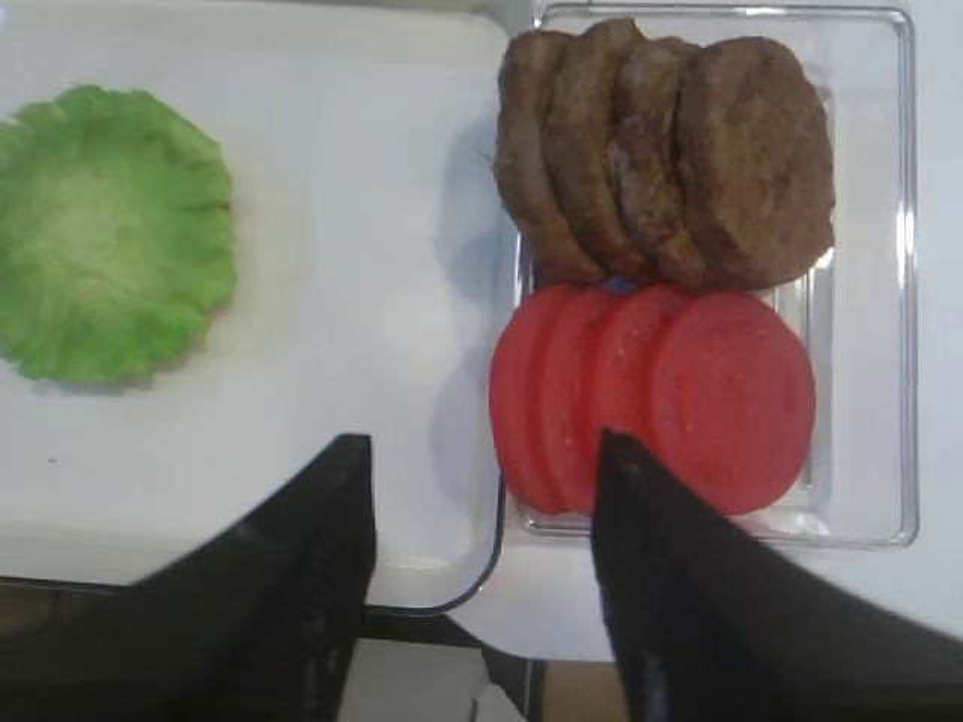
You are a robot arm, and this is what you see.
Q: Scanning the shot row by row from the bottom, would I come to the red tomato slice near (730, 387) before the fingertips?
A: no
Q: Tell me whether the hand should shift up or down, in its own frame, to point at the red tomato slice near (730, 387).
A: down
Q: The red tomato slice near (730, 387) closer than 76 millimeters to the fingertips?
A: no
